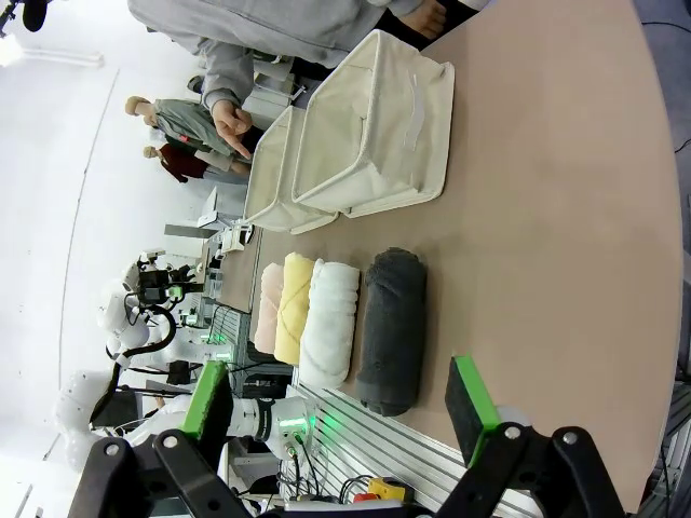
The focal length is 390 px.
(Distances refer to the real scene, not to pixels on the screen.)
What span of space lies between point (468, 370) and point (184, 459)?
0.091 meters

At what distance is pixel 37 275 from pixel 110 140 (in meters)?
2.052

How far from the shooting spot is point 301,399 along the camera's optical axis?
1120mm

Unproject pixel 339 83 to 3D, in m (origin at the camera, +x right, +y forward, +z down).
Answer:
(-0.013, 0.652, -0.328)

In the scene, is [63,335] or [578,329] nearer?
[578,329]

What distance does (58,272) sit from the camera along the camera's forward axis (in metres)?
4.014

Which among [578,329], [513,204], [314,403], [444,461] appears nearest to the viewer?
[578,329]

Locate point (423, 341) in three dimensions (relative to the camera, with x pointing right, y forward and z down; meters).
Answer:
(0.100, 0.494, 0.097)

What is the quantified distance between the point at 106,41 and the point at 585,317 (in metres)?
5.698

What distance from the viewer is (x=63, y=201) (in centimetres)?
410.2

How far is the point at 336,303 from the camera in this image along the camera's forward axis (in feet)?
2.065

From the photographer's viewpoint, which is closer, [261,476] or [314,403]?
[314,403]

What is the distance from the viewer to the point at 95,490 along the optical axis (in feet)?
0.232

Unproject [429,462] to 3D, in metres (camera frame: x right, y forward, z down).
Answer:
(0.150, 0.639, 0.355)

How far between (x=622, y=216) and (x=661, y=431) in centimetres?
18.6

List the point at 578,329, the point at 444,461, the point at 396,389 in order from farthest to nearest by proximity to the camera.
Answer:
the point at 444,461, the point at 396,389, the point at 578,329

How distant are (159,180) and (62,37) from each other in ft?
8.492

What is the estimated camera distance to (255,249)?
2118mm

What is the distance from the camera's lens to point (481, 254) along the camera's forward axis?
0.436m

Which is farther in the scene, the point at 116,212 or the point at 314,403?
the point at 116,212

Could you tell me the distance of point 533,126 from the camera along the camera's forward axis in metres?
0.384

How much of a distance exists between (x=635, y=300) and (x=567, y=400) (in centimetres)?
11.0

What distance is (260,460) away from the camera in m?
2.232
